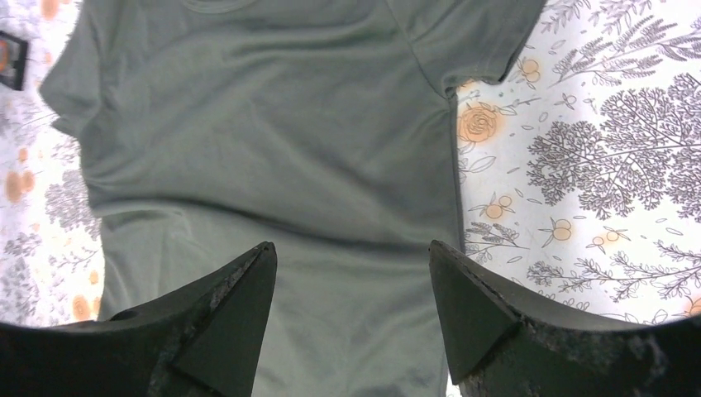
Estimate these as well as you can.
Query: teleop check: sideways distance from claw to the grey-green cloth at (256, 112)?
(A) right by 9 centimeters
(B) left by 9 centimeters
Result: B
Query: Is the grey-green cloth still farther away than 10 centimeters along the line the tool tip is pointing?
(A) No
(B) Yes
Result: B
